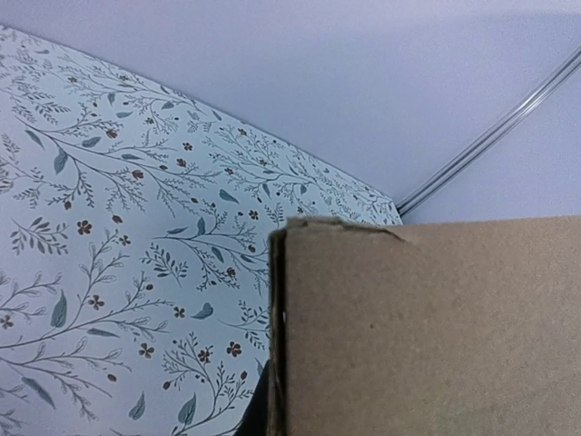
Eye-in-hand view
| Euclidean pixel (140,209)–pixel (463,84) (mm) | 678 |
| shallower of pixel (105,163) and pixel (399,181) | pixel (105,163) |
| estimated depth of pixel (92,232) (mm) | 268 |
